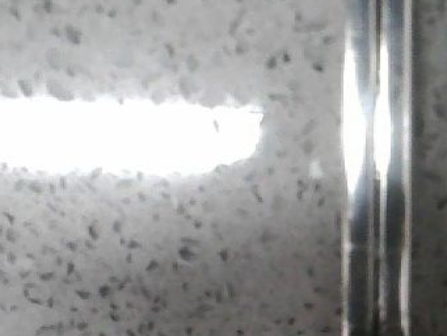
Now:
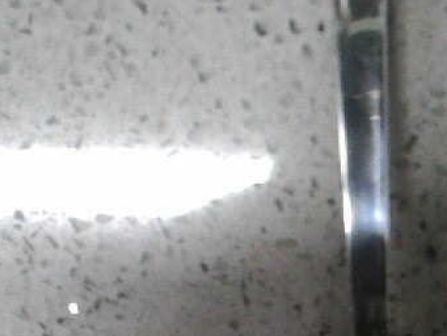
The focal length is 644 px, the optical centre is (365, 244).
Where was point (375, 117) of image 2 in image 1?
moved
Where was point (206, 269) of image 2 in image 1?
out of view
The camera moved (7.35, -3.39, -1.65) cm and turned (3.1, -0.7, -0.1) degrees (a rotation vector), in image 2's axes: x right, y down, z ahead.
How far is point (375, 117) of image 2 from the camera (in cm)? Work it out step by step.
Match in image 1: it moved, so can't triangulate
Depth by eye ~ 10.8 cm
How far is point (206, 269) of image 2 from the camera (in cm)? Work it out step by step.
Match in image 1: out of view, so can't triangulate
Depth by eye ~ 11.8 cm
